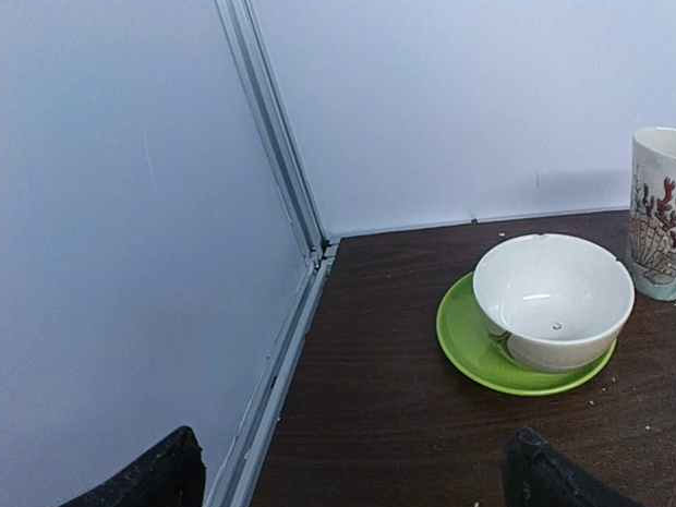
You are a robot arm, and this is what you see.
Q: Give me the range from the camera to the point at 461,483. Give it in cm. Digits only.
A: 18.9
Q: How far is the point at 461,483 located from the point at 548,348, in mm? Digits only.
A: 100
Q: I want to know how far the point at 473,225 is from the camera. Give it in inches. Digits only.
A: 17.0
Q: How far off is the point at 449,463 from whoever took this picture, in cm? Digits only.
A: 20.2
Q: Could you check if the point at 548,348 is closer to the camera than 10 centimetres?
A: no
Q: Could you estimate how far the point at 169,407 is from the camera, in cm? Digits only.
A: 23.0
